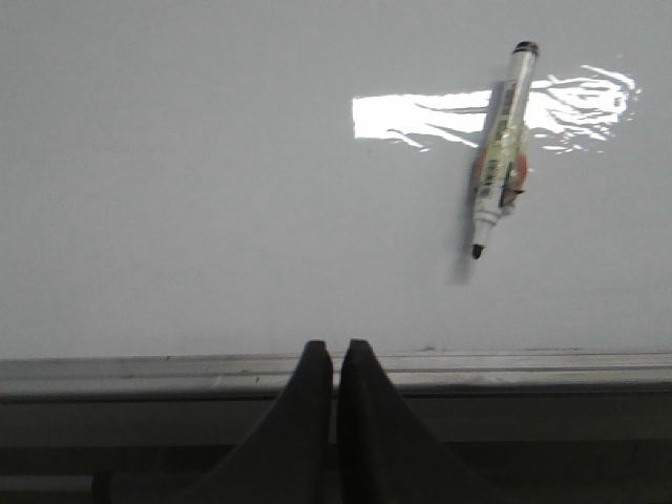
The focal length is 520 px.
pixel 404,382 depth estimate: 27.4 centimeters
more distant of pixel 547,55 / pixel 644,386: Pixel 547,55
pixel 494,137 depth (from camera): 29.3 centimeters
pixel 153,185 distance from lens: 30.4 centimeters
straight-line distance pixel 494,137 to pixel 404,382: 14.5 centimeters
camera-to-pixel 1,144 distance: 30.8 centimeters
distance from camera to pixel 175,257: 29.3 centimeters
